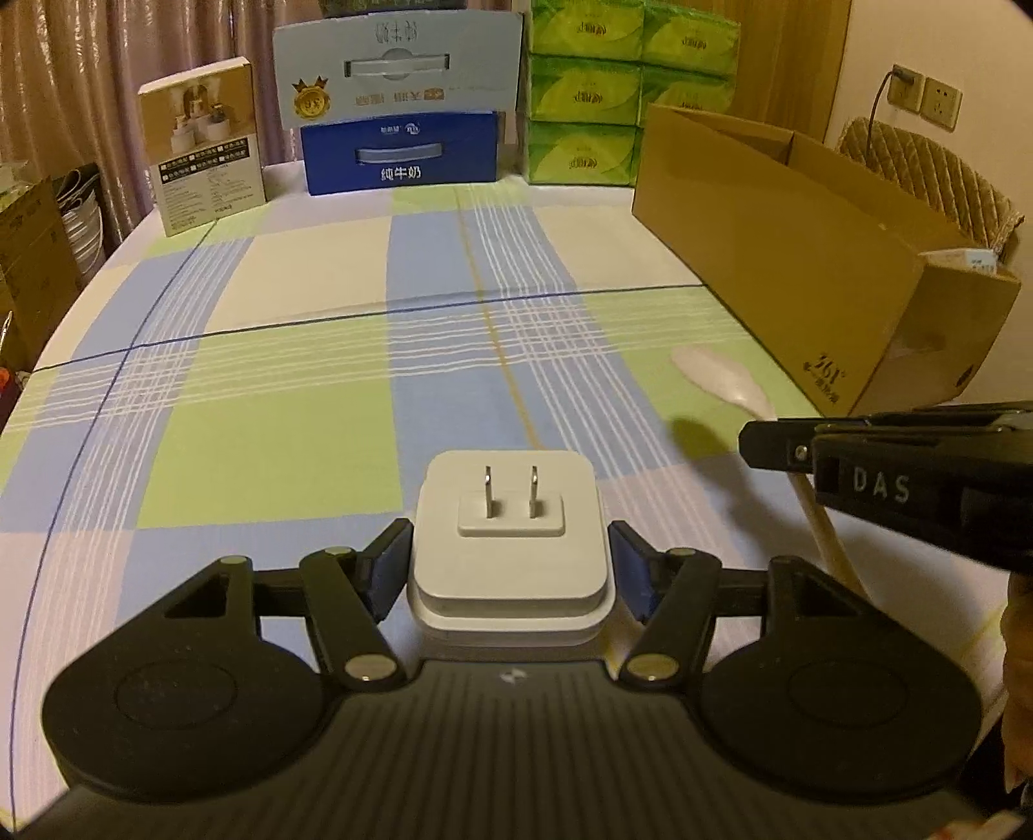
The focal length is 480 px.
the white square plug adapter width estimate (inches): 2
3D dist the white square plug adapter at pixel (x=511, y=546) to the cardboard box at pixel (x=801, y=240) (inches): 11
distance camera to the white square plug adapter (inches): 5
